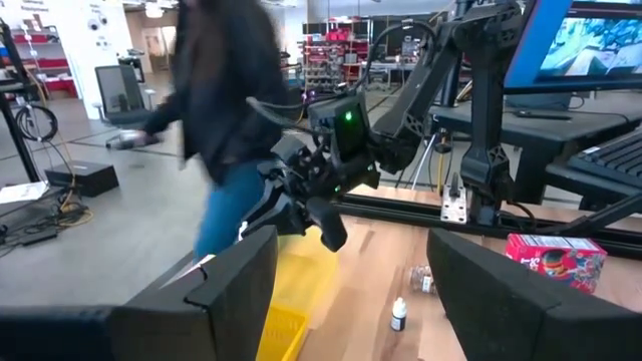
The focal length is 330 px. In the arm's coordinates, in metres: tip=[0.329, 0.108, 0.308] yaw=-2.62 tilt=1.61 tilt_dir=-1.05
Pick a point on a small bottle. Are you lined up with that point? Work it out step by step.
Small bottle: at (397, 324)
Where the gripper would land, going straight down: below the image
Offset right in the image ~ 0.083 m
Offset up in the image ~ 0.259 m
Image right, in the arm's axes = (cos(yaw), sin(yaw)) = (cos(-2.62), sin(-2.62)) = (-0.867, -0.498)
Image up, in the arm's axes = (-sin(yaw), cos(yaw)) = (0.498, -0.867)
Move = offset right * image right + offset up * image up = 0.083 * (-0.867, -0.498) + 0.259 * (0.498, -0.867) = (0.057, -0.266) m
Target = tip + move = (0.329, 0.108) + (0.057, -0.266) = (0.386, -0.158) m
Distance to move = sqrt(0.057**2 + (-0.266)**2) = 0.272 m
Lined up (within 0.02 m)? 0.272 >= 0.02, so no
